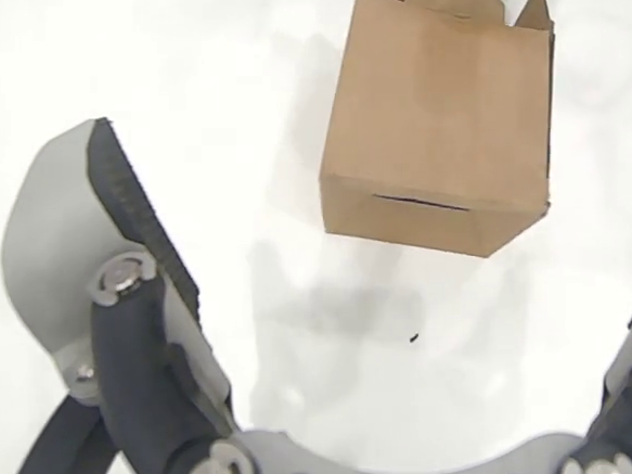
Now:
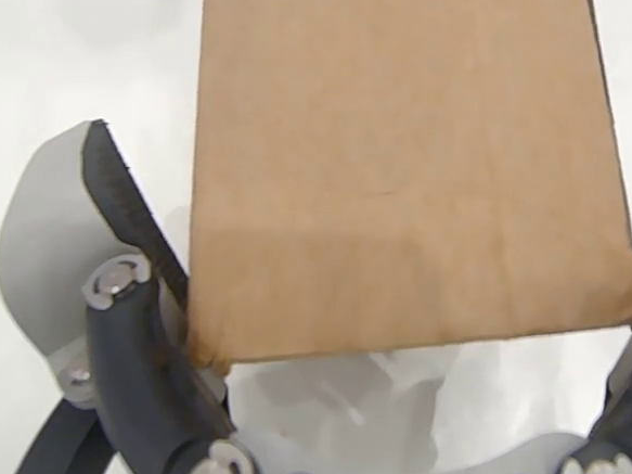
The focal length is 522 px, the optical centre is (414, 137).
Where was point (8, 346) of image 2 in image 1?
[285, 224]
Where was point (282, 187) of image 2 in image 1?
[474, 141]
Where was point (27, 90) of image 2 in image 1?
[286, 79]
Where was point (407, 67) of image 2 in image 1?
[531, 88]
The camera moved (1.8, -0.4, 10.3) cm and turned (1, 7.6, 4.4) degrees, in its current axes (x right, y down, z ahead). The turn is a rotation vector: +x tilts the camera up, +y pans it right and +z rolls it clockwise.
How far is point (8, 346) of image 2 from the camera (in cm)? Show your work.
Same point in image 1: (285, 224)
Lens distortion: too large to triangulate
Depth ≈ 13.2 cm
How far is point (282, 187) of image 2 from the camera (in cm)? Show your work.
Same point in image 1: (474, 141)
Lens distortion: small
Corrected for the turn = (474, 141) rotated by (-1, -7.6, -4.4) degrees = (405, 148)
Disparity in x = 405 - 282 = 123 px
Pixels from centre = 405 - 414 = -9 px
Depth = (focal length * move right - pixels from centre * move ahead) / disparity = (522 * 1.8 - (-9) * 10.3) / 123 = (939.6 - (-92.7)) / 123 = 1032.3 / 123 = 8.4 cm
